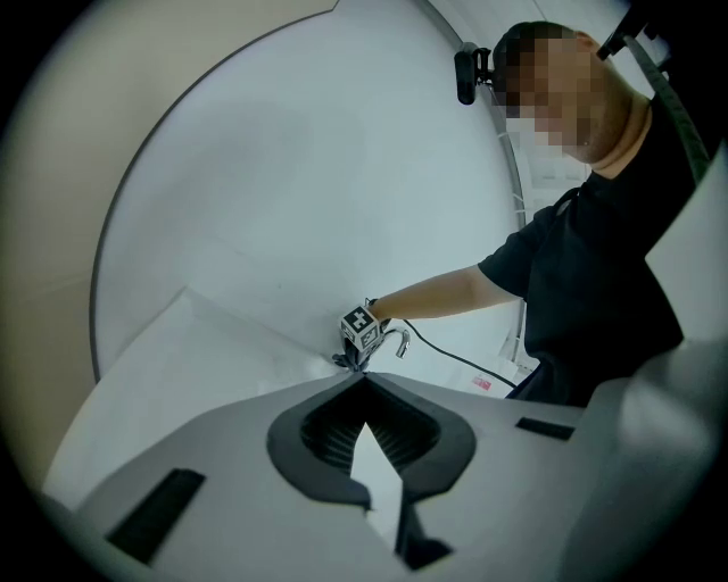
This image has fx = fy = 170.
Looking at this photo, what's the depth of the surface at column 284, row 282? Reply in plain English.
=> The surface at column 284, row 282 sits 409mm from the camera.
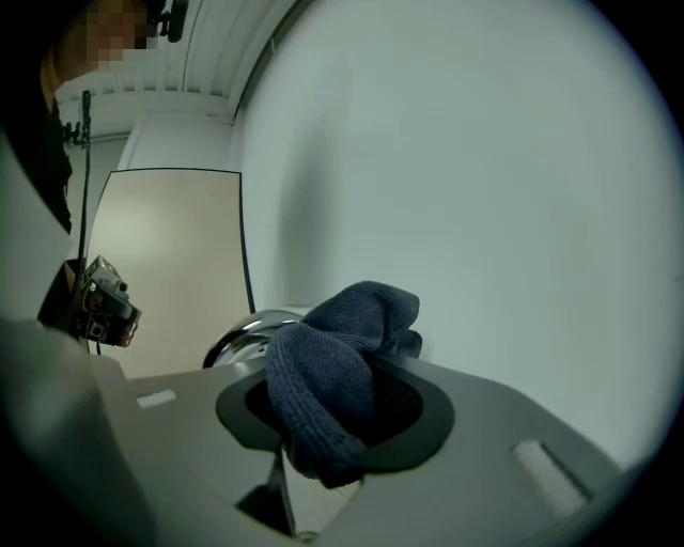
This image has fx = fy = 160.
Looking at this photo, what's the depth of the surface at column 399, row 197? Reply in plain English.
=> The surface at column 399, row 197 sits 174mm from the camera.
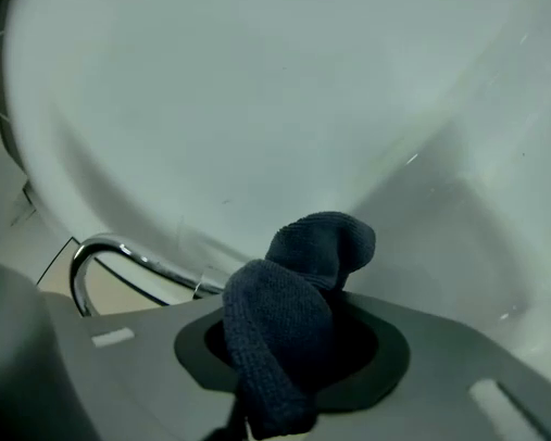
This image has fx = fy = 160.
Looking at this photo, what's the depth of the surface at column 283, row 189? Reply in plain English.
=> The surface at column 283, row 189 sits 145mm from the camera.
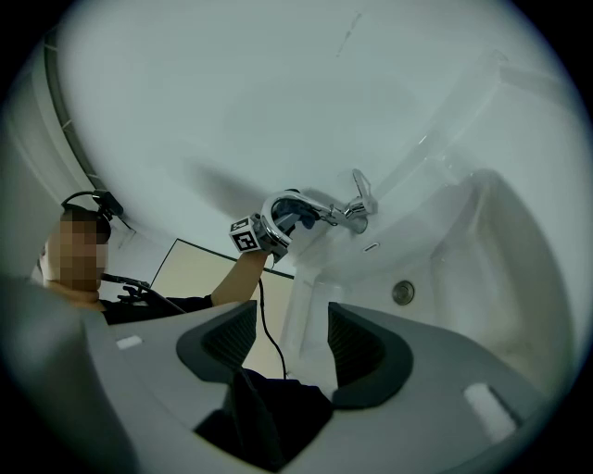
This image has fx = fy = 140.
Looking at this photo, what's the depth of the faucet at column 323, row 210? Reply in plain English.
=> The faucet at column 323, row 210 sits 342mm from the camera.
